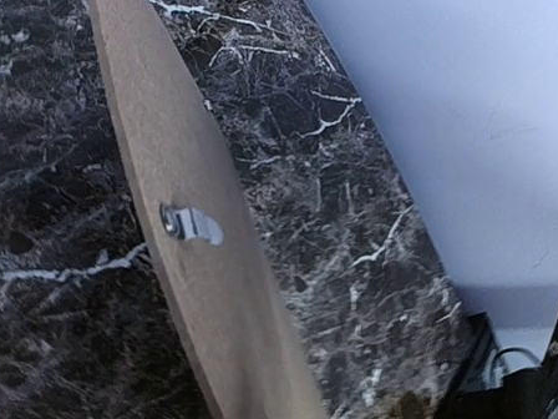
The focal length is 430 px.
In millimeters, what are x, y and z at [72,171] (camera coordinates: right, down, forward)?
(-149, -29, 284)

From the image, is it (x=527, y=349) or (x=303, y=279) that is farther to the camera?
(x=527, y=349)

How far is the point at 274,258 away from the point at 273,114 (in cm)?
16.5

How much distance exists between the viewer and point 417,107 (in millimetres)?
633

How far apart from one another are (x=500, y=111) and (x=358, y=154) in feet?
0.757

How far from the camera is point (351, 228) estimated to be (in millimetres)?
480

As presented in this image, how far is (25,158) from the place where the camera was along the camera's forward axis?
0.261 metres

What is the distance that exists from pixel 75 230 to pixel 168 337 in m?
0.100

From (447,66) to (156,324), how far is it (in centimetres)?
54.2

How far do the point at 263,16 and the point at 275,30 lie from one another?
0.025m

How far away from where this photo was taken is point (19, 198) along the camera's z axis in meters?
0.250

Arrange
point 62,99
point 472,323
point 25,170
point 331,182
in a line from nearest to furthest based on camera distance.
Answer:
point 25,170, point 62,99, point 331,182, point 472,323

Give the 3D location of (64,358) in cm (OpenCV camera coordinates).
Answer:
(-13.6, 9.1, 23.4)

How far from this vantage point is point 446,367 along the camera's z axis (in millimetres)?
521

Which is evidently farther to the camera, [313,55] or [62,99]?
[313,55]

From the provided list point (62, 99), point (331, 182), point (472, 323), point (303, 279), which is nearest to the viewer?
point (62, 99)

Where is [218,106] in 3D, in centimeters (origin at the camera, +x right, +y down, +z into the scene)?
(-5.9, -10.0, 40.7)

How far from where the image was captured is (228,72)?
0.434 metres

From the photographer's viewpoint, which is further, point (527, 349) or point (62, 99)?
point (527, 349)

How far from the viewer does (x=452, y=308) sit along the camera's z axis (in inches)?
22.85

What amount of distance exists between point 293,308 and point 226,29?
0.314 m

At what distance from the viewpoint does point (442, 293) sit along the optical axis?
57.8 centimetres

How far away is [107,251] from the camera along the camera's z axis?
0.927 feet
